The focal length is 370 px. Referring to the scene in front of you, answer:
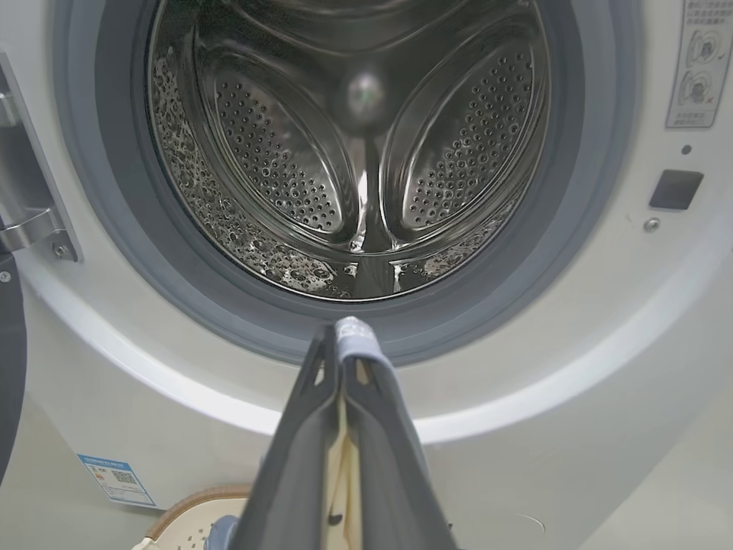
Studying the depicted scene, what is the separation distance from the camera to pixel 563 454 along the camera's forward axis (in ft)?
1.095

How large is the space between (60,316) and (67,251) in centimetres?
5.7

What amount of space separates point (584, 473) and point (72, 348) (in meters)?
0.471

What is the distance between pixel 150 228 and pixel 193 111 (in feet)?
0.911

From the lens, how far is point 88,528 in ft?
1.429

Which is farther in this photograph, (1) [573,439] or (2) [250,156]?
(2) [250,156]

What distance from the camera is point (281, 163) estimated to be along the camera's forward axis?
575mm

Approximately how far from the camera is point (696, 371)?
0.278 m

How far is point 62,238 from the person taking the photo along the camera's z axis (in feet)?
0.822

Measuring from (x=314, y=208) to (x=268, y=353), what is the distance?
344 millimetres

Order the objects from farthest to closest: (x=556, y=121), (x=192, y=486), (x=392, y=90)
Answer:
(x=392, y=90)
(x=192, y=486)
(x=556, y=121)

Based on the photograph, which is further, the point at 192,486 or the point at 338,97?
the point at 338,97

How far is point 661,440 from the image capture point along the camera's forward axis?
321mm

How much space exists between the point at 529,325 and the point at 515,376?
2.12 inches

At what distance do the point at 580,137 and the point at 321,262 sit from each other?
432 millimetres

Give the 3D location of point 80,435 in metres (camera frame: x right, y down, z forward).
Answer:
(-0.302, 0.170, 0.358)

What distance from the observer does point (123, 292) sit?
279mm

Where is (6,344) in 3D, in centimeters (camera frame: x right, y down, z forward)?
(-23.6, 4.5, 21.8)

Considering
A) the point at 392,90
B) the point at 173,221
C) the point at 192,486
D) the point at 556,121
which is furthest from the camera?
the point at 392,90

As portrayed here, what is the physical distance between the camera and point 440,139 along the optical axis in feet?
1.807

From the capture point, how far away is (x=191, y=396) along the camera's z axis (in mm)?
322

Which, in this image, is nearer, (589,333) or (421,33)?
(589,333)

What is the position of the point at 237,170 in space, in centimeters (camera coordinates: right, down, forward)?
(-19.3, -15.7, 55.8)
